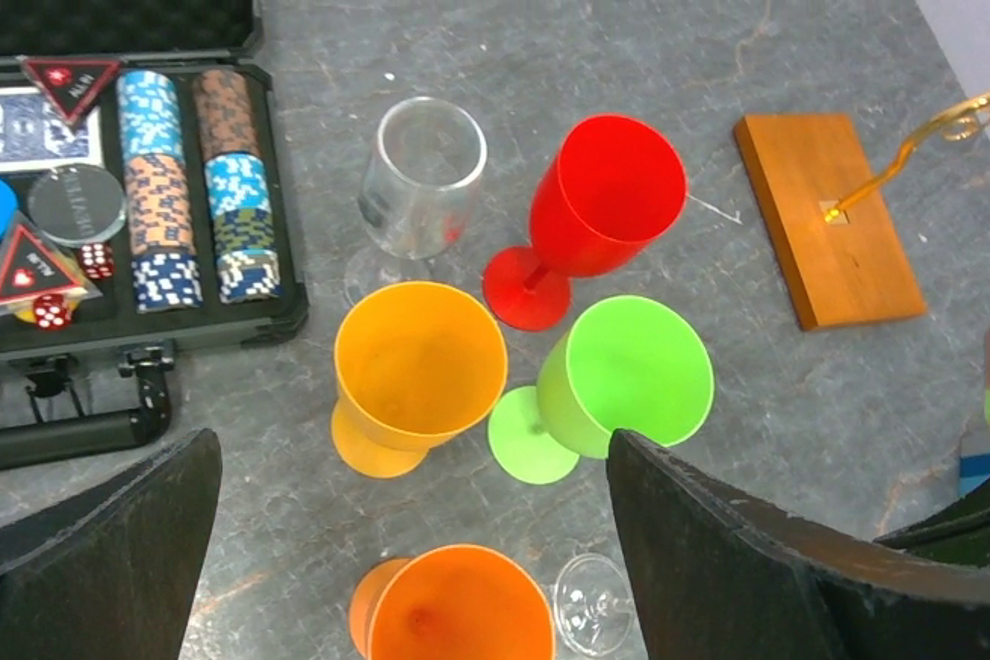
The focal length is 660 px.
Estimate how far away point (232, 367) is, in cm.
46.8
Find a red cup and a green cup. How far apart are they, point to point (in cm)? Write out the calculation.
Red cup: pixel (610, 197), depth: about 43.3 cm
Green cup: pixel (627, 374), depth: about 40.7 cm
Offset across the image: about 11.7 cm
Depth offset = 43.3 - 40.7 = 2.6 cm
Distance = sqrt(offset across the image^2 + depth offset^2) = sqrt(11.7^2 + 2.6^2) = 12.0 cm
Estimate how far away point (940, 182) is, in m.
0.660
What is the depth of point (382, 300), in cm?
33.5
